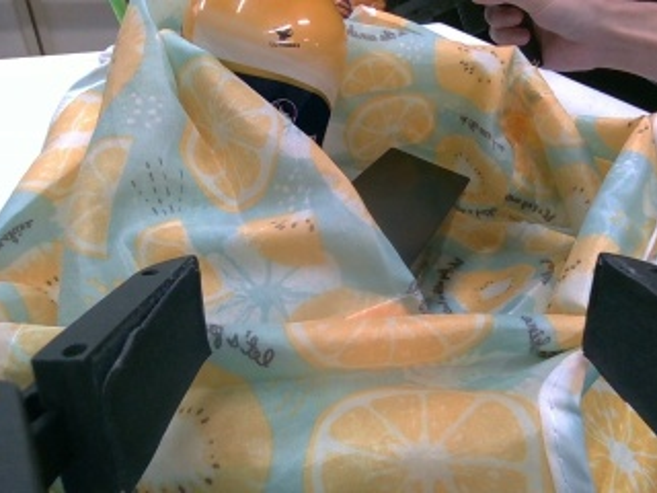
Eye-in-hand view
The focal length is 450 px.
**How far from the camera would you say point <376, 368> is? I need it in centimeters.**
Roughly 11 cm from the viewpoint.

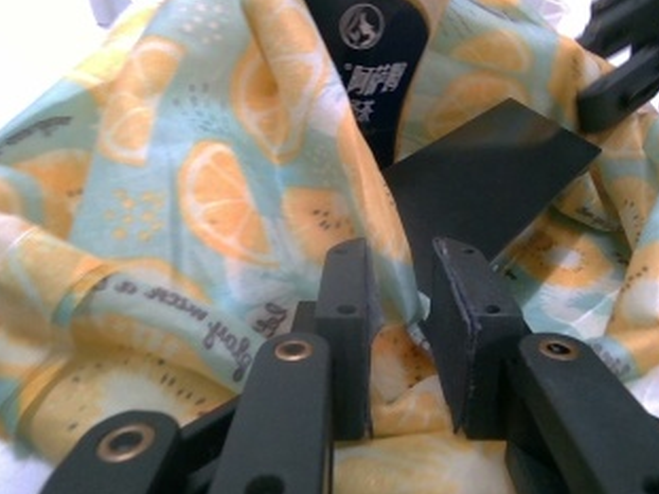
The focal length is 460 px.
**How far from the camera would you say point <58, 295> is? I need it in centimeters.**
Roughly 8 cm from the viewpoint.

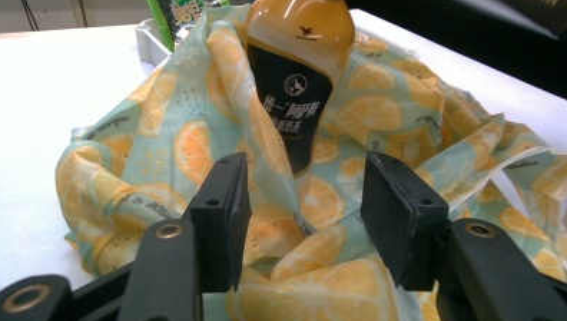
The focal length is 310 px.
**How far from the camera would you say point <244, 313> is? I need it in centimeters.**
Roughly 8 cm from the viewpoint.

